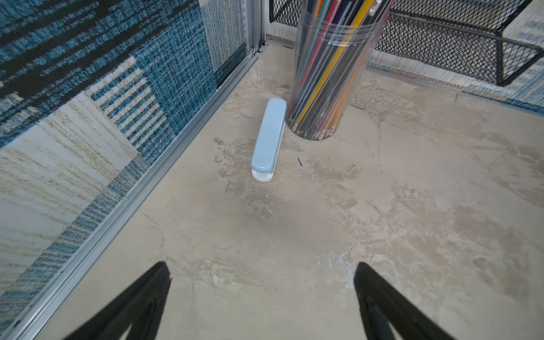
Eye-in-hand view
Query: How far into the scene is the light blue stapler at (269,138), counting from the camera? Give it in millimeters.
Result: 254 mm
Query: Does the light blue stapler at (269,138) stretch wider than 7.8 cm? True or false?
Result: false
